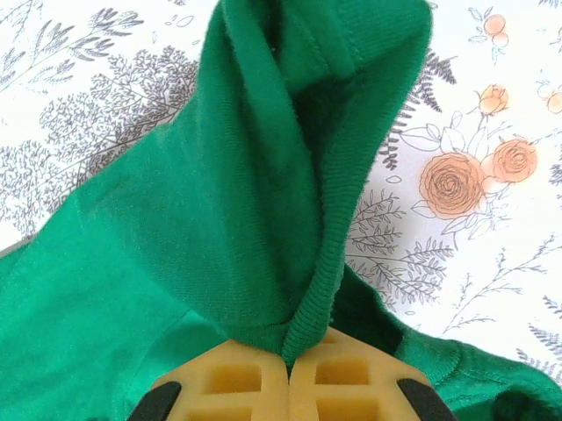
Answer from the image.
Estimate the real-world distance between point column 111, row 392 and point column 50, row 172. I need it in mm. 141 mm
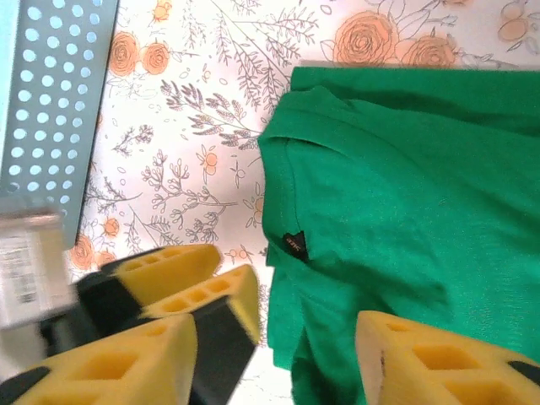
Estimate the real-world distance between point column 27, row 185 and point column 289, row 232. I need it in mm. 228 mm
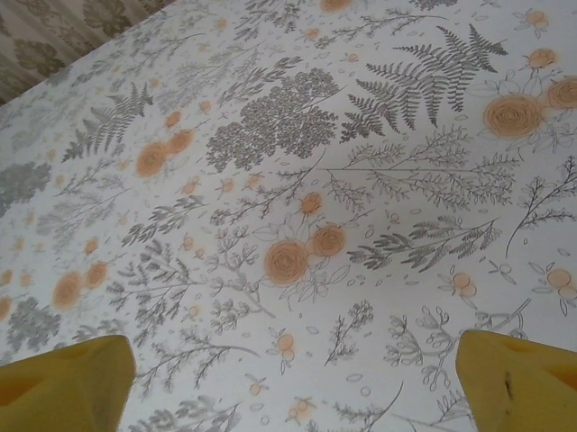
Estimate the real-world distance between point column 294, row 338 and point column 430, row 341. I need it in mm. 100 mm
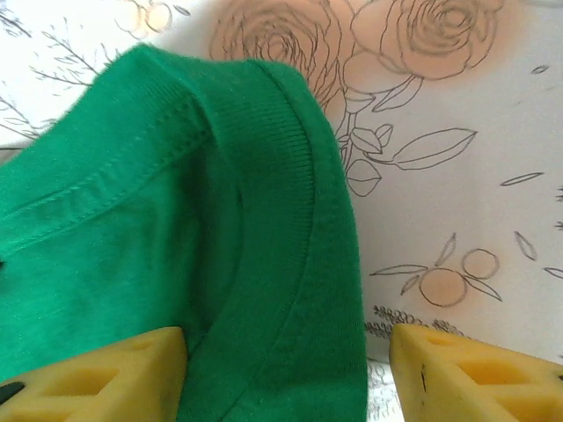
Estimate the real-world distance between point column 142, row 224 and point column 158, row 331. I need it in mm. 31 mm
